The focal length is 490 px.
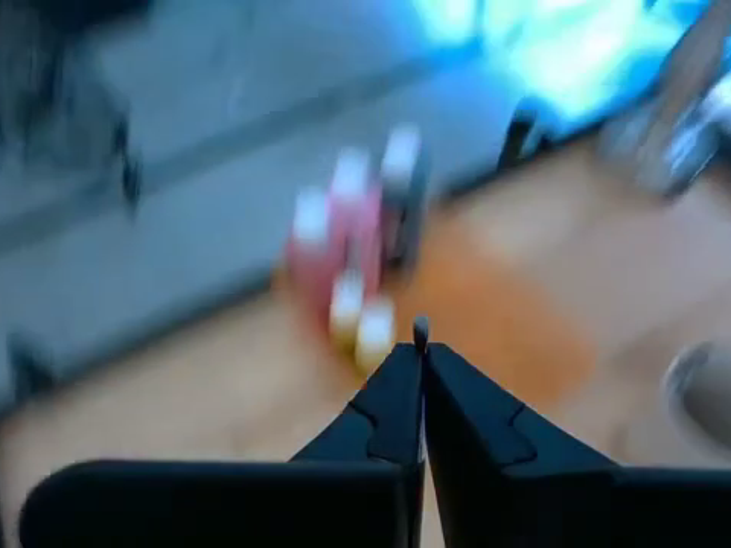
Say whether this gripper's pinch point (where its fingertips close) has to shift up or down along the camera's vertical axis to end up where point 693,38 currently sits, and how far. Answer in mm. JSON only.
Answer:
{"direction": "up", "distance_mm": 254}

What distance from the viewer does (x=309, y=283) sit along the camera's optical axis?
0.415m

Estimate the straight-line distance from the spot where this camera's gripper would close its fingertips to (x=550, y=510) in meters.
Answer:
0.065

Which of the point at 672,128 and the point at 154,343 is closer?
the point at 154,343

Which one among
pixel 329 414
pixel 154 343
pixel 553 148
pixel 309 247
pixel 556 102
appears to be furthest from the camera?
pixel 556 102

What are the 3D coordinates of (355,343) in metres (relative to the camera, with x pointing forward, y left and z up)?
(0.452, 0.009, -0.064)

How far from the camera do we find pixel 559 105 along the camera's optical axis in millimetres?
679

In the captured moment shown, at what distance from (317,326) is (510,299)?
0.676 feet

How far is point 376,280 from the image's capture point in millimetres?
509

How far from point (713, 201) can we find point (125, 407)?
690 mm

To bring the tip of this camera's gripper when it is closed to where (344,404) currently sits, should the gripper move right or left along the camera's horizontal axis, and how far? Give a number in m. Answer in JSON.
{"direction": "left", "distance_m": 0.031}

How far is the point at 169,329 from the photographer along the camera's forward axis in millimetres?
500

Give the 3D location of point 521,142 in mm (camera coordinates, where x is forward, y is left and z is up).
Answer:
(640, -203, 172)

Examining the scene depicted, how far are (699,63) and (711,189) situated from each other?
0.175 m

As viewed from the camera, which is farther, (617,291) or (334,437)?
(617,291)

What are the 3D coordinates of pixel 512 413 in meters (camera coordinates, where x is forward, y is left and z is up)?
(0.071, -0.021, -0.020)

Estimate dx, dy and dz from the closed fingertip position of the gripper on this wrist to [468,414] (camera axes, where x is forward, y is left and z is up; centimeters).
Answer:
(-3.8, -0.4, 0.0)

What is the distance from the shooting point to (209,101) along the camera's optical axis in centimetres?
156.4

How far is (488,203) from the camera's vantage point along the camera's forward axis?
1.940 feet

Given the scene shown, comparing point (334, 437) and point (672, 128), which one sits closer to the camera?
point (334, 437)

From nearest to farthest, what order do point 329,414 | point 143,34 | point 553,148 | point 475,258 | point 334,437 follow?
point 334,437 → point 329,414 → point 475,258 → point 553,148 → point 143,34

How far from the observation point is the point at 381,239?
1.527 ft

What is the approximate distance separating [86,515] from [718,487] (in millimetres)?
46

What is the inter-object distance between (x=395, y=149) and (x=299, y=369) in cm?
22.6

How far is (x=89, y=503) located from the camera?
0.036m

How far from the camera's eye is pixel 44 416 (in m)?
0.462

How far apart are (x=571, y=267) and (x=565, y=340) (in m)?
0.092
